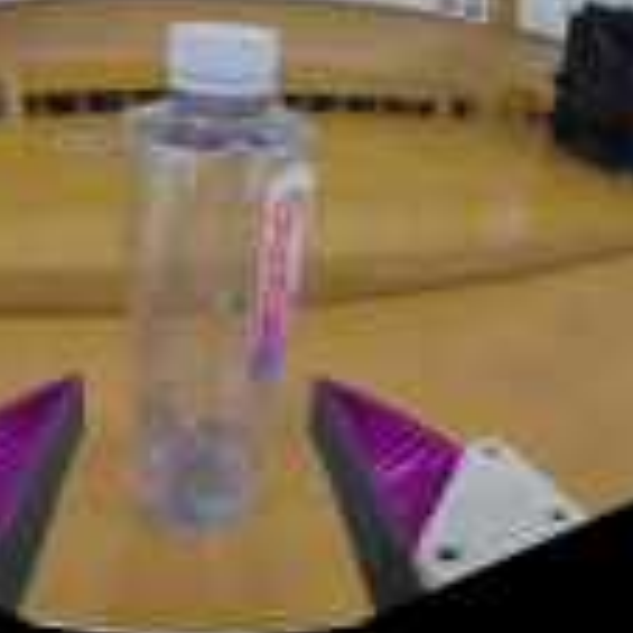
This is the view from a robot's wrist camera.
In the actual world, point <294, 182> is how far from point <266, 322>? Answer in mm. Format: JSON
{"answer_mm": 47}
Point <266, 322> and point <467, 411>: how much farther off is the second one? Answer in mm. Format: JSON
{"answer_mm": 179}
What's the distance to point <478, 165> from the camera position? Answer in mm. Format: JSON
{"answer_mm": 640}
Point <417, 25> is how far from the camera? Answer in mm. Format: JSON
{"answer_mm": 769}
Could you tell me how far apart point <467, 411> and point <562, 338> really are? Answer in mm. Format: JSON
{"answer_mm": 150}
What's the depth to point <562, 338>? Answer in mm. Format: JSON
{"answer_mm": 416}
